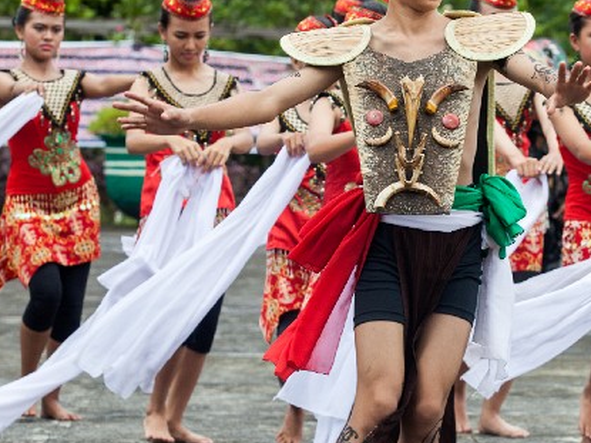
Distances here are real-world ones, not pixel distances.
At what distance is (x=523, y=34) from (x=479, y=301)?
0.96m

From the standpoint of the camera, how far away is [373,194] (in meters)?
9.59

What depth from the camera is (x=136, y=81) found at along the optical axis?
49.3 feet

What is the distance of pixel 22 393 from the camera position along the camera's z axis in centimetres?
1328

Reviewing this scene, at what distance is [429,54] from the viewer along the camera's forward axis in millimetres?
9663

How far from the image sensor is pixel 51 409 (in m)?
15.9

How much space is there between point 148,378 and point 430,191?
415 cm

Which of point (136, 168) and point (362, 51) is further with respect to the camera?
point (136, 168)

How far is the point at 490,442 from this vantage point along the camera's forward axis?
14.9 metres

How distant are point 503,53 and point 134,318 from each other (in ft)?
13.6

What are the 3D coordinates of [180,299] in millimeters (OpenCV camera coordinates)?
(-472, 321, 13619)

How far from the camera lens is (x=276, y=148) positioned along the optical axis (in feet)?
47.4

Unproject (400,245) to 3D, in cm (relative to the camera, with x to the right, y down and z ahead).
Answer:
(31, 7, 967)

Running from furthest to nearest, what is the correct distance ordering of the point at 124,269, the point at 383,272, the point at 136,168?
the point at 136,168 > the point at 124,269 > the point at 383,272

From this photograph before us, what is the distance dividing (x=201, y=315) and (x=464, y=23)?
4.04m

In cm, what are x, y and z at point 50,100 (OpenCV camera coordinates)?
(-115, -57, 1568)

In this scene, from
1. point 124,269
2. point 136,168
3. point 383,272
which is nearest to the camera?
point 383,272

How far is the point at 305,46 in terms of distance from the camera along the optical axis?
32.0 feet

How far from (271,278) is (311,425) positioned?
60.0 inches

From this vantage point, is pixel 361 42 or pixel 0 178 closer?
pixel 361 42

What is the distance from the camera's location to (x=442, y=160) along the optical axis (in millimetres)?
9568

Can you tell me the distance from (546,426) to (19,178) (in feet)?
9.05

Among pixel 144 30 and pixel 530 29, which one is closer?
pixel 530 29
